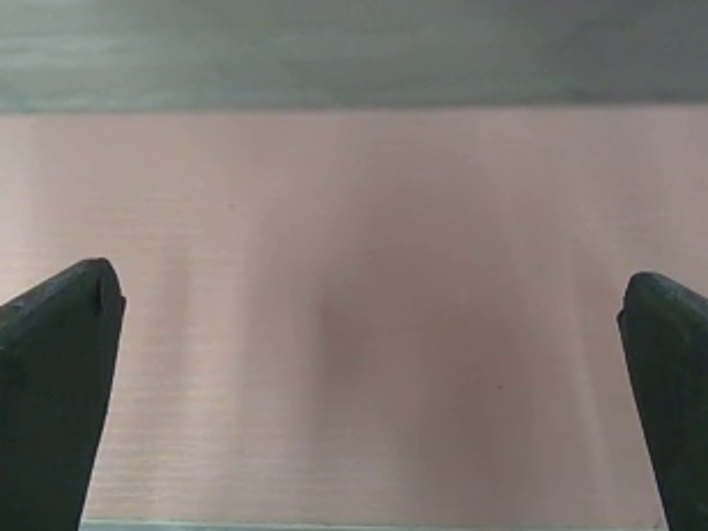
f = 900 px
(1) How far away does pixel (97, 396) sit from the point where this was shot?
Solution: approximately 0.146 m
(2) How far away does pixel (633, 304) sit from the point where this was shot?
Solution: approximately 0.144 m
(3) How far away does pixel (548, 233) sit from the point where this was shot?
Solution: approximately 0.206 m
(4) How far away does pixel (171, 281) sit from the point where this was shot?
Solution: approximately 0.208 m
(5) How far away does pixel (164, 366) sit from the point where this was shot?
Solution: approximately 0.200 m
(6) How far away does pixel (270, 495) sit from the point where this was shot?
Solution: approximately 0.190 m
